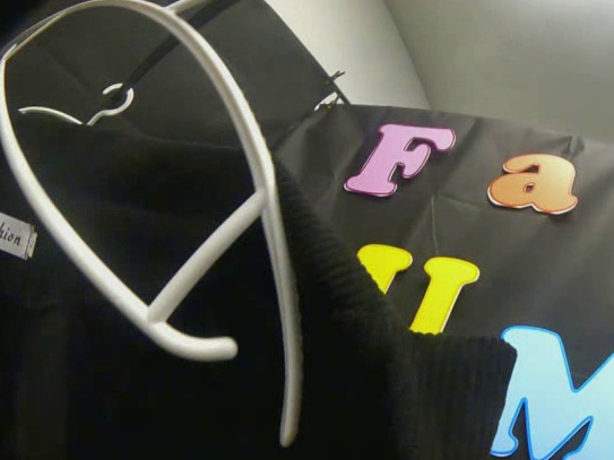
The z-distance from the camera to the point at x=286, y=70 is 1295 mm.
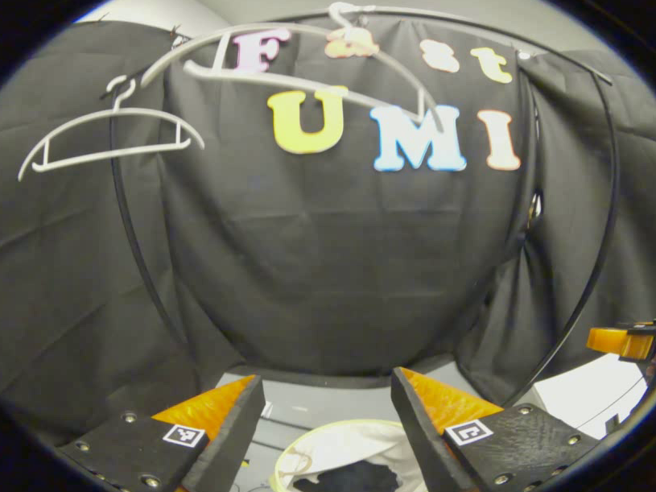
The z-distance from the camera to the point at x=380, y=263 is 1202 mm.
